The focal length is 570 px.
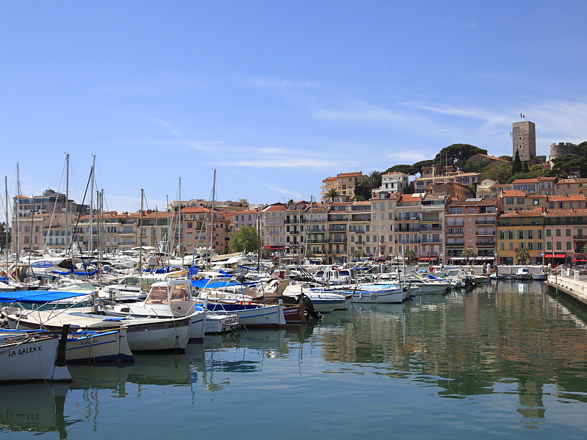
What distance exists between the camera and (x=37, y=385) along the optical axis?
56.3 ft

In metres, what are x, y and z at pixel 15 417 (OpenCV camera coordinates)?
(-7.14, 5.09, 14.61)

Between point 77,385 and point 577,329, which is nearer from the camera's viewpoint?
point 77,385

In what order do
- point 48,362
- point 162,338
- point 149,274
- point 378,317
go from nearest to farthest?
point 48,362 < point 162,338 < point 378,317 < point 149,274

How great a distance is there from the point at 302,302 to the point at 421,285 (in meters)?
26.7

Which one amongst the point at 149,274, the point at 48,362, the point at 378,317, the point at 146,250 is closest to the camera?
the point at 48,362

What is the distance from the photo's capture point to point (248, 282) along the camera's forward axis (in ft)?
146

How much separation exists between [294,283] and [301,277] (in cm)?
451

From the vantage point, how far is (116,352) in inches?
797

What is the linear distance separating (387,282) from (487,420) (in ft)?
133

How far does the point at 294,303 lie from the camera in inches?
1308

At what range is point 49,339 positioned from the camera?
16.8 m

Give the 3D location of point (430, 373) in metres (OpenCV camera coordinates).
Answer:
(4.63, 5.21, 19.30)

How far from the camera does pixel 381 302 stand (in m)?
46.1

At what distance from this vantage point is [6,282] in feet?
134

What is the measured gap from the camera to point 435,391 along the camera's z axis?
16849mm

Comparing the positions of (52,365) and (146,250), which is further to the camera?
(146,250)

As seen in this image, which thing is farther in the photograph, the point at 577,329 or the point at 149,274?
the point at 149,274

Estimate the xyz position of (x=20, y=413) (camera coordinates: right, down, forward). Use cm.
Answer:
(-717, 509, 1492)

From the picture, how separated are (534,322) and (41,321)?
26.9 metres

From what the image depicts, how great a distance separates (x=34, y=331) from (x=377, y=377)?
35.4 feet

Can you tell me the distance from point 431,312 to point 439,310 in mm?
1597

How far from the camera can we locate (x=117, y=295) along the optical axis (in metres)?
34.5
